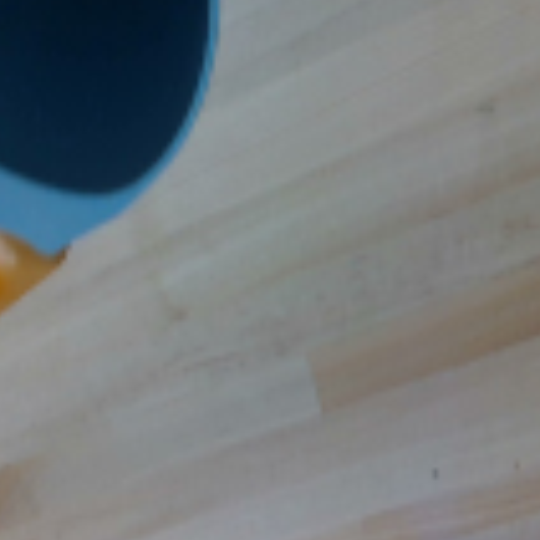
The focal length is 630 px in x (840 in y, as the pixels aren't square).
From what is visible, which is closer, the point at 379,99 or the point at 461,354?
the point at 379,99

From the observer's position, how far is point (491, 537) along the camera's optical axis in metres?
0.395

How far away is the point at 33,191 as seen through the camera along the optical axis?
15.2 cm

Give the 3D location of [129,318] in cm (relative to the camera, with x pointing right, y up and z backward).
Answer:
(-6.7, -1.7, -30.1)

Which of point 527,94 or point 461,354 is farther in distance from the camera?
point 461,354

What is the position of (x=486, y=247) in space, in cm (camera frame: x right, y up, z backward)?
(9.9, 0.8, -29.1)

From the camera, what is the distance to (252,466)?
1.166 feet

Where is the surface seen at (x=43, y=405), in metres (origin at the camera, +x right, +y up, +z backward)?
(-0.116, -0.052, -0.326)

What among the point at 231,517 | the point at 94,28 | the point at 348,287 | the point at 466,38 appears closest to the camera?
the point at 94,28

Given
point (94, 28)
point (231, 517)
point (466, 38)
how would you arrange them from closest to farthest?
point (94, 28), point (466, 38), point (231, 517)

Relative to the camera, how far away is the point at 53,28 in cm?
19.0

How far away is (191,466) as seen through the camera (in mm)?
353

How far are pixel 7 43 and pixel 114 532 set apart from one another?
0.858 feet

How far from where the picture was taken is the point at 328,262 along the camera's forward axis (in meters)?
0.291

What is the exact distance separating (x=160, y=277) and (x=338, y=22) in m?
0.119

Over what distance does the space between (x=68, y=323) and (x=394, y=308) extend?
6.17 inches

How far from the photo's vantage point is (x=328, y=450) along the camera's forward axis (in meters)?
0.352

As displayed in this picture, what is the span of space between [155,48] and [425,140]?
5.12 inches

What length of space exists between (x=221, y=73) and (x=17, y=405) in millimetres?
175

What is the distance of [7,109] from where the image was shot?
0.528 ft

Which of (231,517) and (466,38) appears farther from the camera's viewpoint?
(231,517)

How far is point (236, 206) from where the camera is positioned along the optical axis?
27.4cm

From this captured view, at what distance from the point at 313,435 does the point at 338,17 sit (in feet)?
0.579
